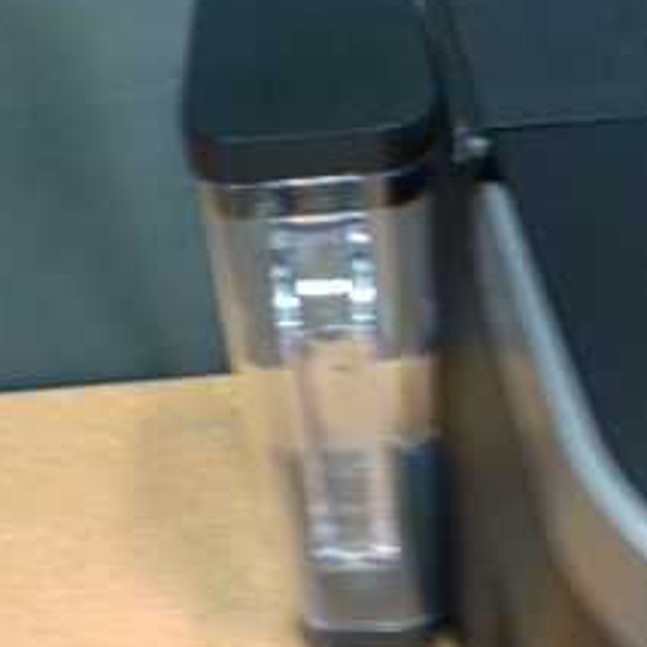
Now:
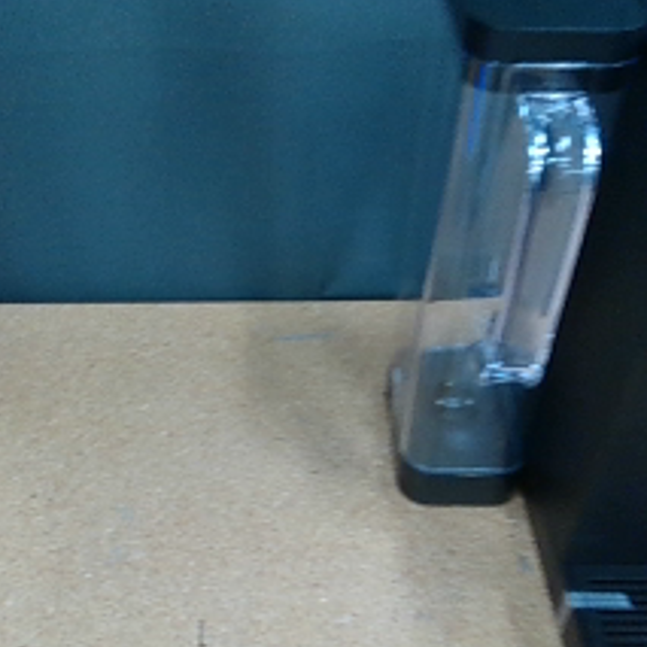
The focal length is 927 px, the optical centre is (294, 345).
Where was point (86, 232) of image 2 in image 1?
out of view
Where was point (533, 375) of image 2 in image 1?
[388, 556]
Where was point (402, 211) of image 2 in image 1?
hidden
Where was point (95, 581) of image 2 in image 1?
out of view
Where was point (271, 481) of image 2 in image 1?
[142, 631]
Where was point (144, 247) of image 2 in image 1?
[12, 330]
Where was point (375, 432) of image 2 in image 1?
[274, 550]
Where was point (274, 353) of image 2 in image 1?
[167, 447]
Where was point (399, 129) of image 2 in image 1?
hidden
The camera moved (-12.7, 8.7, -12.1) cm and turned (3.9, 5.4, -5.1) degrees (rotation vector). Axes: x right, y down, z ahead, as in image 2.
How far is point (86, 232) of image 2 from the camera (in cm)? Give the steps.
Match in image 1: out of view, so can't triangulate
Depth ≈ 70.4 cm
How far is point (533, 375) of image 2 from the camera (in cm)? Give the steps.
Match in image 1: (388, 556)
Lens distortion: small
With the camera's turn undone = (388, 556) rotated by (-3.9, -5.4, 5.1) degrees = (279, 626)
Shift in x = 279 − 533 = -254 px
Pixels from centre = 279 − 294 = -15 px
Depth = (focal length × move right − pixels from centre × move ahead) ÷ shift = (927 × (-12.7) − (-15) × (-12.1)) ÷ (-254) = (-11772.9 − 181.5) ÷ (-254) = -11954.4 ÷ (-254) = 47.1 cm
